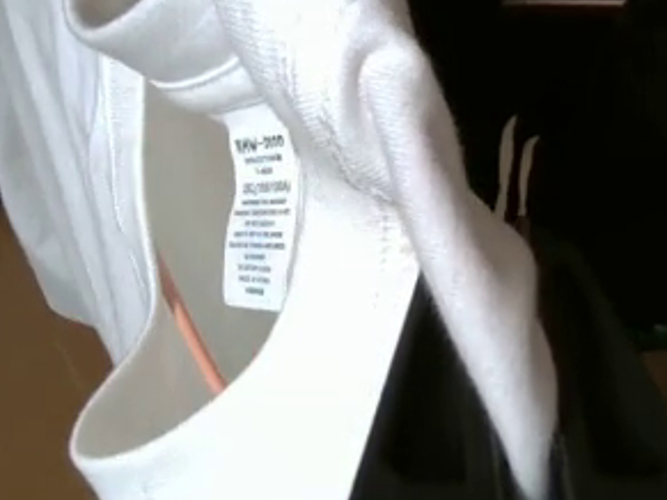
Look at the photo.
Operator: I need to know which is nearer the camera, the spot at (x=28, y=391) or the spot at (x=663, y=315). Tell me briefly.
Robot: I'd say the spot at (x=663, y=315).
Operator: depth from camera for the spot at (x=537, y=189)
Tell me briefly.
Robot: 56.5 cm, roughly.
Operator: How far does the camera sit from the spot at (x=10, y=368)? Tell me briefly.
Robot: It's roughly 164.1 cm from the lens.
Operator: In the actual world, the spot at (x=663, y=315) is how far from the spot at (x=537, y=189)? Tell me briefly.
Robot: Around 17.8 cm.
Operator: Which of the spot at (x=640, y=120) and the spot at (x=17, y=342) is at the front, depth-wise? Tell me briefly.
Robot: The spot at (x=640, y=120), by the look of it.
